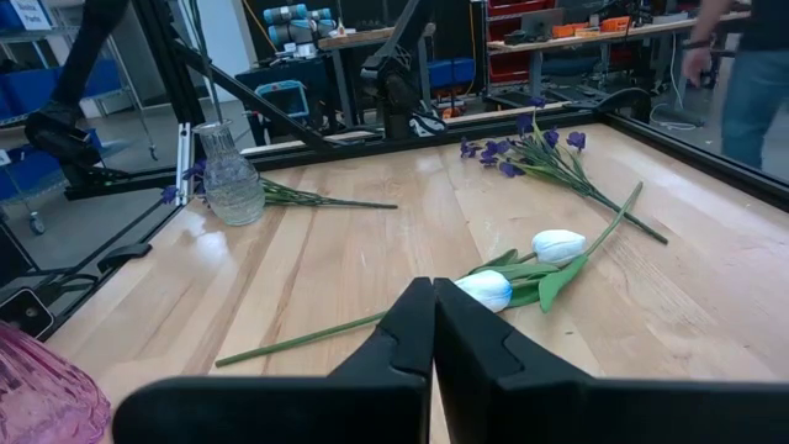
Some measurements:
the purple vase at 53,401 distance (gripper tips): 28.3 cm
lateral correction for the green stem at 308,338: left
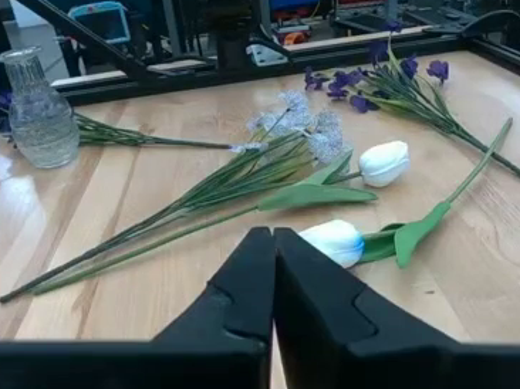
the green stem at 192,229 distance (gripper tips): 27.9 cm
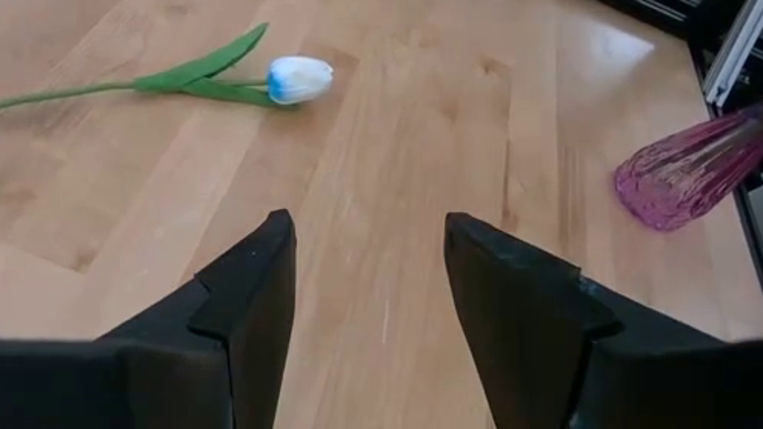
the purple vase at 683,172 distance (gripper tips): 37.7 cm
